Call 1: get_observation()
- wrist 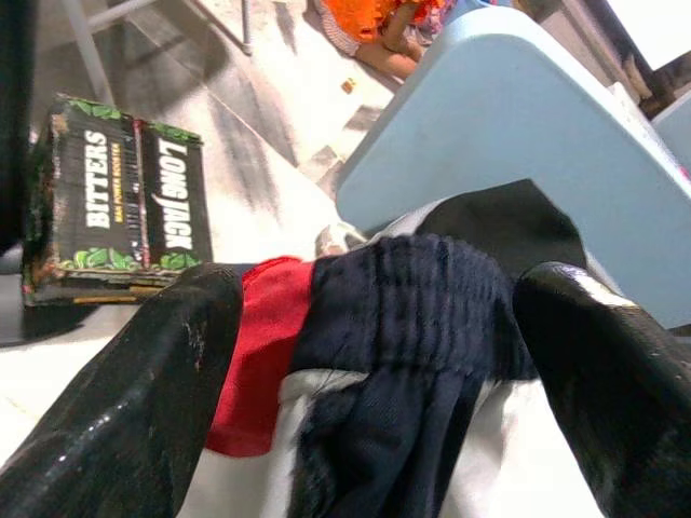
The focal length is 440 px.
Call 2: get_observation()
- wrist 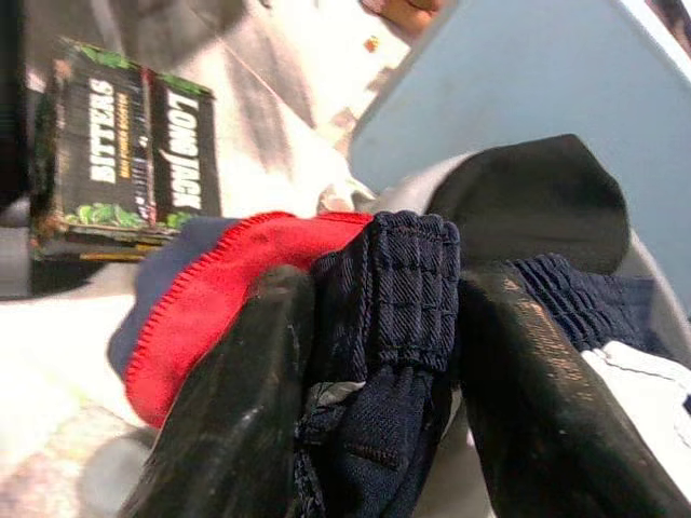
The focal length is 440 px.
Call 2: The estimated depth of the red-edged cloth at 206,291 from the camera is 4.4 inches.
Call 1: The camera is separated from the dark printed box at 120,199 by 22.4 inches.
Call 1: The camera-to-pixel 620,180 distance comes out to 11.7 inches.
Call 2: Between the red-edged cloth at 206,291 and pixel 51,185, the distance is 19.4 inches.
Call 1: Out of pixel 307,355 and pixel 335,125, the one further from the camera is pixel 335,125.
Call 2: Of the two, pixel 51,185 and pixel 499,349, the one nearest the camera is pixel 499,349.
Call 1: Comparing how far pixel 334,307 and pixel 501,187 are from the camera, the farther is pixel 501,187.
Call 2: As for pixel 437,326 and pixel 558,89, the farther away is pixel 558,89.
